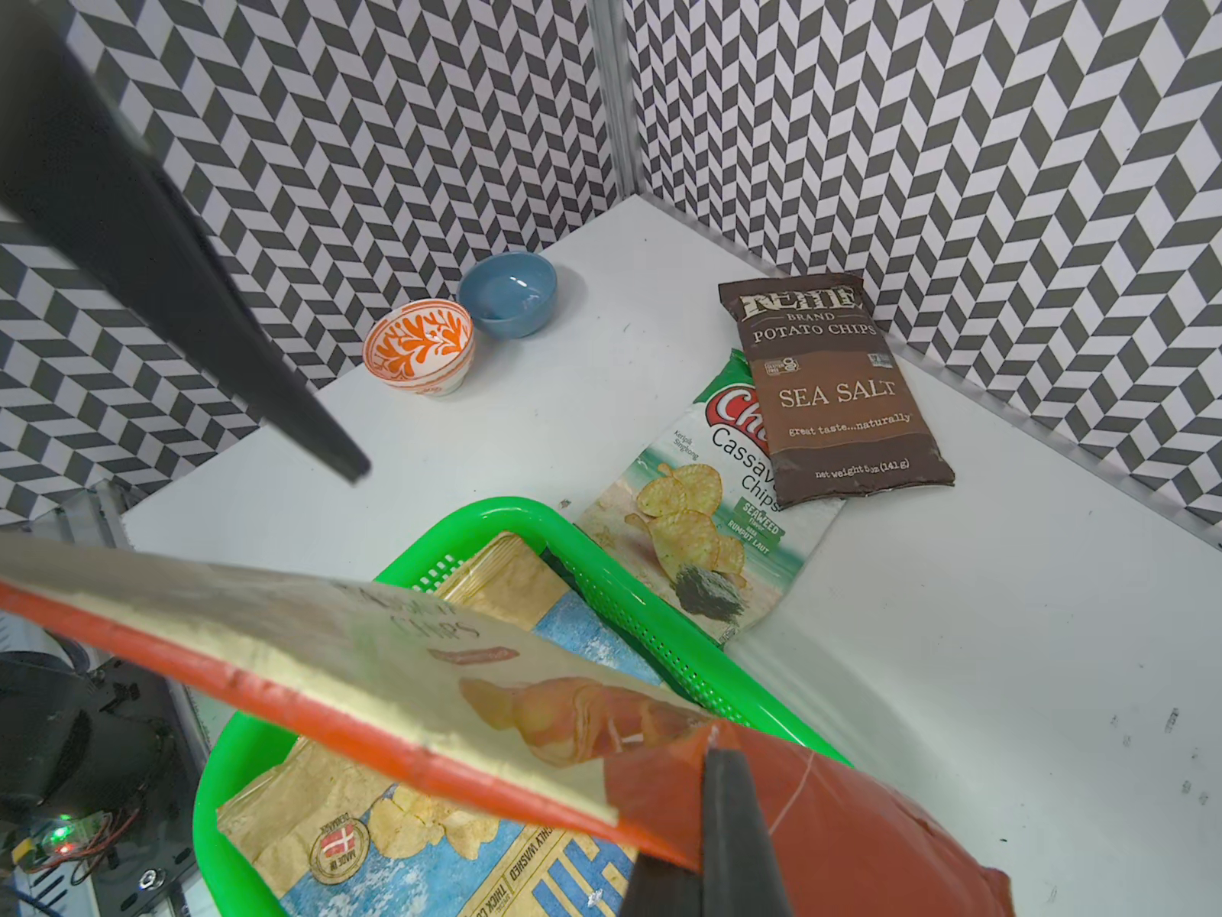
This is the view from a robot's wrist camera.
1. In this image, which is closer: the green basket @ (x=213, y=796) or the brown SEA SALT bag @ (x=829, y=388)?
The green basket
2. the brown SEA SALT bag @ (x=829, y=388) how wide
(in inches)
6.1 inches
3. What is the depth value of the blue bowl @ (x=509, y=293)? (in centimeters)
62.5 centimeters
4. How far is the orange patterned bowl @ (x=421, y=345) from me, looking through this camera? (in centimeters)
58.7 centimeters
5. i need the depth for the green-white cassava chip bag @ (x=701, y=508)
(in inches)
19.0 inches
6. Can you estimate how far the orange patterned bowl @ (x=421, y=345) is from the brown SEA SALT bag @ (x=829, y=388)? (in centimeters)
45.5 centimeters
